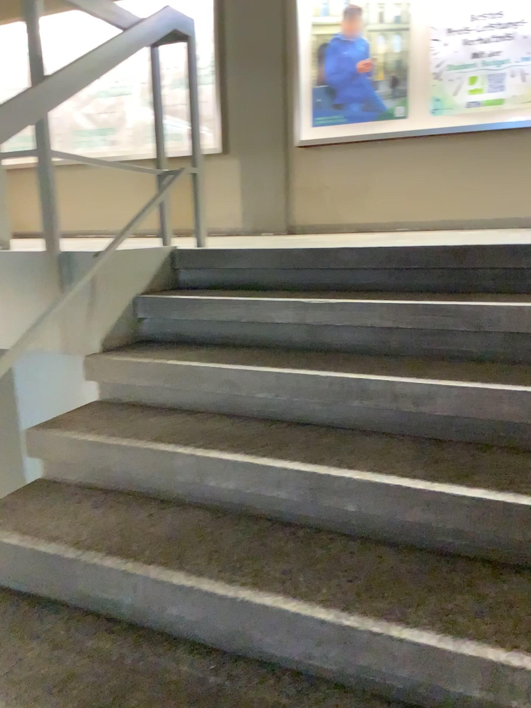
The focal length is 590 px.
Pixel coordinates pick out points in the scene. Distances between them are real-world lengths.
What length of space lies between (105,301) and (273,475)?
95cm

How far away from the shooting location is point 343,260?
2248 millimetres

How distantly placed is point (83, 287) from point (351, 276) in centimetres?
95

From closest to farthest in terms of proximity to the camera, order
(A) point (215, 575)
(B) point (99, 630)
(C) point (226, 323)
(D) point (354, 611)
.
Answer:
1. (D) point (354, 611)
2. (A) point (215, 575)
3. (B) point (99, 630)
4. (C) point (226, 323)

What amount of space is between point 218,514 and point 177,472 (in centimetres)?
15

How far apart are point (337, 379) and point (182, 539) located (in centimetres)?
57

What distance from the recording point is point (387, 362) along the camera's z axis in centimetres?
174

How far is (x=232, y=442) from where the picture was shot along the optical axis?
160 centimetres

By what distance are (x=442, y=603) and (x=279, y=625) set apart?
0.32 meters

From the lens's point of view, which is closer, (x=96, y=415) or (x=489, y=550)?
(x=489, y=550)

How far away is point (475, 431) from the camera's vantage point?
1.53 m

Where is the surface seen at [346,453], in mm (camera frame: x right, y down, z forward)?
(205, 270, 1480)

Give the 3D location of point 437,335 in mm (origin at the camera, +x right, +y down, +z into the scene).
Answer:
(519, -35, 1765)

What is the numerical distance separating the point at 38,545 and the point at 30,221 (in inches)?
60.6

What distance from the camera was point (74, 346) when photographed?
6.35ft

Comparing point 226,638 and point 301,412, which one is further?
point 301,412

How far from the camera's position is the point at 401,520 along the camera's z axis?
1326 mm

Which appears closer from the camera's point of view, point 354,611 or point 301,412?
point 354,611

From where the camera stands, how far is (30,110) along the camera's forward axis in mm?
1639

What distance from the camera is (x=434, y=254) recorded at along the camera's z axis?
214 centimetres

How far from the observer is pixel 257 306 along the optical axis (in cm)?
200

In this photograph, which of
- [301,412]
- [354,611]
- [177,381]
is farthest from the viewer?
[177,381]

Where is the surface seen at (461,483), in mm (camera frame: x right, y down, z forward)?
(433, 302, 1288)
